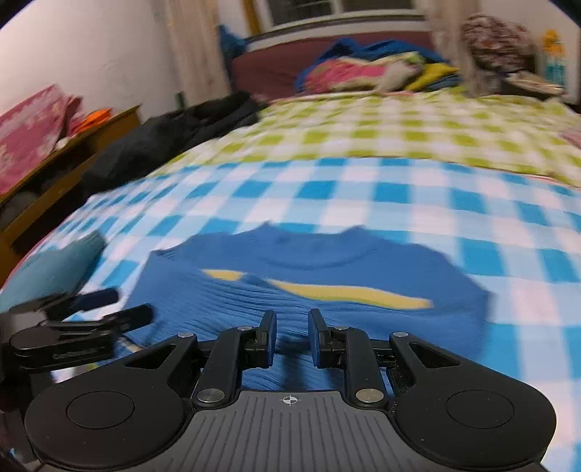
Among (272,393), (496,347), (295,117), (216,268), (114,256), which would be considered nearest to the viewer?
(272,393)

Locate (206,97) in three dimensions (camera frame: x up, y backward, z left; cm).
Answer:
(125.2, -187.9, 69.1)

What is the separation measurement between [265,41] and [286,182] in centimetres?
204.1

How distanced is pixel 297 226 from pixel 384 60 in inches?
60.77

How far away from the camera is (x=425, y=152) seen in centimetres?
42.6

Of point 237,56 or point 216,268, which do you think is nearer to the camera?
point 216,268

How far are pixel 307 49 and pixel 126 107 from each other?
1.404m

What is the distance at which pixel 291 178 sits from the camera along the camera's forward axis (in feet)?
1.442

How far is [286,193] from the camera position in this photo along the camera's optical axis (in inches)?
15.88

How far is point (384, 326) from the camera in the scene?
165 mm

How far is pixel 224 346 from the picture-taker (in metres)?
0.080

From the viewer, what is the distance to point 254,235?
0.317 m

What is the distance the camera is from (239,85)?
190.7 cm

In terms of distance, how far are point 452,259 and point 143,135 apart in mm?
809

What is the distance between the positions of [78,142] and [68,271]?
1.068 m

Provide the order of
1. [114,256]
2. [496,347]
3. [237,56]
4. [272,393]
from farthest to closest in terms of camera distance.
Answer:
[237,56] > [114,256] > [496,347] > [272,393]

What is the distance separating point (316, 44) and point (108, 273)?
75.94 inches

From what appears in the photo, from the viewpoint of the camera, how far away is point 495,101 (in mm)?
656

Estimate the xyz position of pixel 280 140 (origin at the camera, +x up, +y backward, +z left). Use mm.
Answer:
(257, -597, 25)

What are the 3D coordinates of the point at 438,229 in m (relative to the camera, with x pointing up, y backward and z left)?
(0.024, -0.278, -0.168)

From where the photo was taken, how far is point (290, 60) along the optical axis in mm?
1634

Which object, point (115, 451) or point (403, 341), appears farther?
point (403, 341)

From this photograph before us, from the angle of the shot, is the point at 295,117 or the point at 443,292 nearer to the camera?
the point at 443,292
